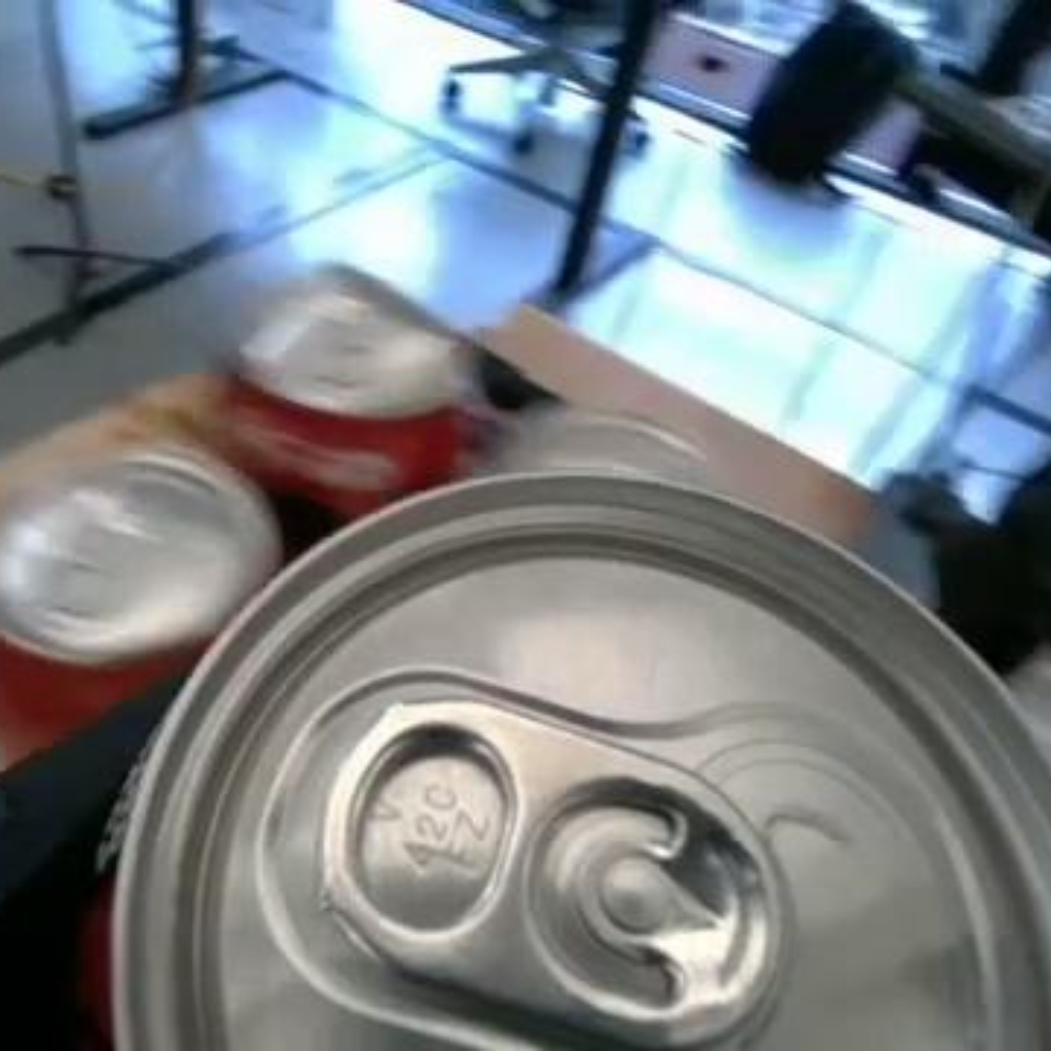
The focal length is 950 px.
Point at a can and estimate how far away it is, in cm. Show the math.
Position in the image: (614, 789)
Opposite edges: (144, 761), (1046, 761)
Span in the image = 1046 − 144 = 902 px
Physical span ≈ 6.1 cm
Distance = focal length × physical span ÷ span in the image = 950 × 6.1 ÷ 902 = 6.4 cm
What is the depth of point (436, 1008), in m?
0.055
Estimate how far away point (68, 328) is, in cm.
200.0
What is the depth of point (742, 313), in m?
2.301
